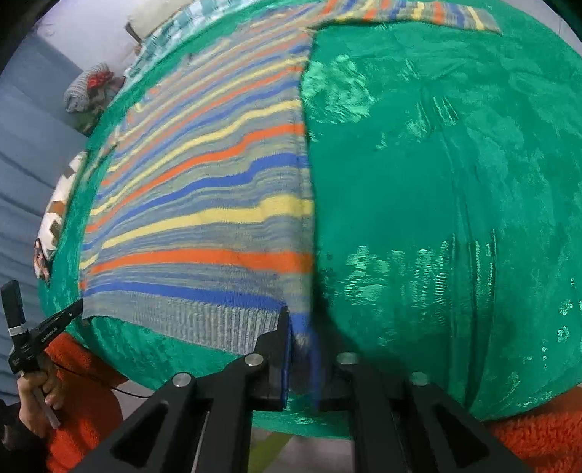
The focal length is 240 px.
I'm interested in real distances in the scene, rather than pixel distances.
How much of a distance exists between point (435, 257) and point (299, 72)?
17.8 centimetres

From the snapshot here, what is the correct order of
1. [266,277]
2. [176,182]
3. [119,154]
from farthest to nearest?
[119,154], [176,182], [266,277]

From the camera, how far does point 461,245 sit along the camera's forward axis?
85 millimetres

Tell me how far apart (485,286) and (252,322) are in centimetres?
11.3

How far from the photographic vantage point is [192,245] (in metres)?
0.145

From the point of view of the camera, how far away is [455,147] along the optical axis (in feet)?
0.317

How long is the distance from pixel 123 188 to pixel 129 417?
0.938 feet

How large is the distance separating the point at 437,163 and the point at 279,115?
10.6 centimetres

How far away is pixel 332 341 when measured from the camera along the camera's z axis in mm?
82

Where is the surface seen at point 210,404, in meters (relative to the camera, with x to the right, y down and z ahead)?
(-0.026, 0.053, 0.057)

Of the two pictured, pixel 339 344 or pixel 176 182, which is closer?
pixel 339 344

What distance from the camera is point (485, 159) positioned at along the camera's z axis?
0.088 meters

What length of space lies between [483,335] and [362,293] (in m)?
0.062

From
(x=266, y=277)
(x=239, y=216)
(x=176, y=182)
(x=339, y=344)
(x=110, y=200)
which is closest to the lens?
(x=339, y=344)

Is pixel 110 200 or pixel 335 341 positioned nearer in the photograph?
pixel 335 341

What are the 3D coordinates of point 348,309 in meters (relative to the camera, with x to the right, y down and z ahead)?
(0.026, 0.033, 0.102)

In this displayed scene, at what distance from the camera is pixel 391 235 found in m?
0.100

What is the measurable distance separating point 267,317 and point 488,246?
11.1cm

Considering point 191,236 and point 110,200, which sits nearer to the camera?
point 191,236

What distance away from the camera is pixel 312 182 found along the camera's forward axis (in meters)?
0.125

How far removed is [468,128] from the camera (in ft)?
0.315

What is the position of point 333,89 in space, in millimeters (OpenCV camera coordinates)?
(29, -107, 144)

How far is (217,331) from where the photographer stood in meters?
0.119
